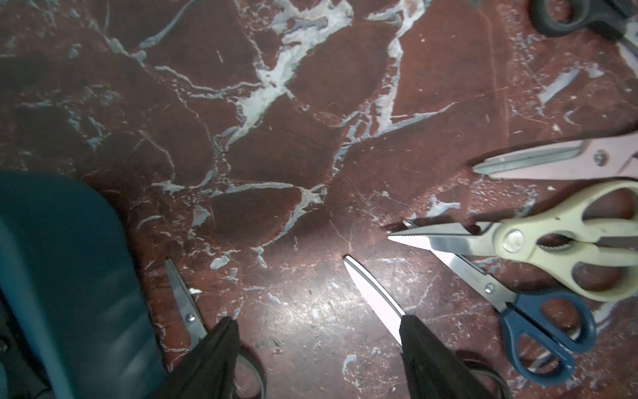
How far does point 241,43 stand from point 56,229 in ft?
0.422

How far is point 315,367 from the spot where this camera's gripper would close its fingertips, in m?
0.094

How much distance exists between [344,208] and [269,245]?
0.056 metres

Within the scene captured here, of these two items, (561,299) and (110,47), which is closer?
(110,47)

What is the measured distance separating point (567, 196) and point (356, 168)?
0.160 metres

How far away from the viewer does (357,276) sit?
0.157 meters

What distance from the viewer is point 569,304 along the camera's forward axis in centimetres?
17.4

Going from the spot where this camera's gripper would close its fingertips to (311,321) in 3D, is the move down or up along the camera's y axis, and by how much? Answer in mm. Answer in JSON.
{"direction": "down", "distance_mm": 32}

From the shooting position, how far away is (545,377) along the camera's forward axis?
0.550 ft

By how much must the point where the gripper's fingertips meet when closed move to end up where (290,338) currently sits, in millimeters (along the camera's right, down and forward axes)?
(-20, 44, 65)

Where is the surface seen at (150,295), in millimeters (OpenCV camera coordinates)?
(-113, 61, 150)

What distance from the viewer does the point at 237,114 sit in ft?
0.467

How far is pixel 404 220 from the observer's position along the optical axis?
15.4 cm

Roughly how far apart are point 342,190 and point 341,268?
5.1cm

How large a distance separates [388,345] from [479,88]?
18.2 centimetres

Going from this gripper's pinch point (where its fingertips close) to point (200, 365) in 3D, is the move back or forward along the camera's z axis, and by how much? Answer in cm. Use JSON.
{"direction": "back", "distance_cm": 2.8}

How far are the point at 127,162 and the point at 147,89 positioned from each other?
0.145ft

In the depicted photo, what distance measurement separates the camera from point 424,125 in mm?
151

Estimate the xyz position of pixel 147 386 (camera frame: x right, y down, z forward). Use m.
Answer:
(-0.099, 0.102, 0.129)

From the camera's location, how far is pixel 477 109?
6.02 inches

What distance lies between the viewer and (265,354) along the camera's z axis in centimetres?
16.0

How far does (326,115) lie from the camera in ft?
0.479

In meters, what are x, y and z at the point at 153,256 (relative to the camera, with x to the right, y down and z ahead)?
(-0.109, 0.036, 0.147)

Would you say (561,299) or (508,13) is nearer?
(508,13)
